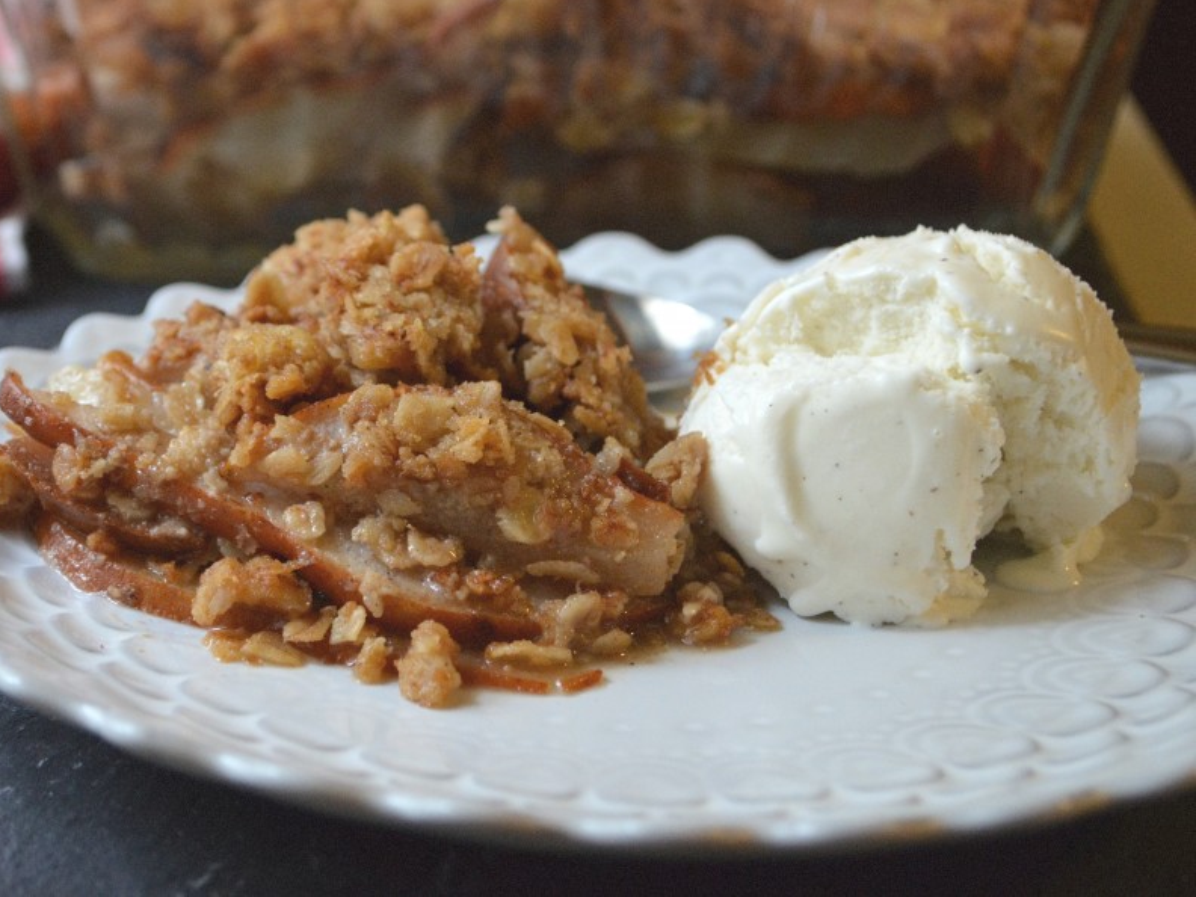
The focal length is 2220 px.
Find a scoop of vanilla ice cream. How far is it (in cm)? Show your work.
Location: (914, 422)
Opposite edges: (702, 496), (1124, 349)
Apparent size = √((1124 - 702)² + (496 - 349)²) = 447 px
Real size ≈ 6.0 cm
Depth = focal length × real size / apparent size = 2220 × 6.0 / 447 = 29.8 cm
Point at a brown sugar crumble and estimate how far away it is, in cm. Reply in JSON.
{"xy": [381, 473], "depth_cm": 29.3}
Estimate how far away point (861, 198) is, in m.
0.437
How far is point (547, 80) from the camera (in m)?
0.427
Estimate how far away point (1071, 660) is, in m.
0.282
